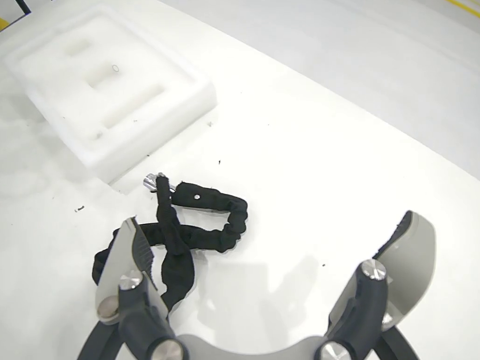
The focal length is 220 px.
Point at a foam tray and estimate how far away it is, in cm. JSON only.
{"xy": [188, 89], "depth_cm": 30.9}
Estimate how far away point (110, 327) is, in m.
0.080
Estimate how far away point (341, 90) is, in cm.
118.6
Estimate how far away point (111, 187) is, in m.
0.292
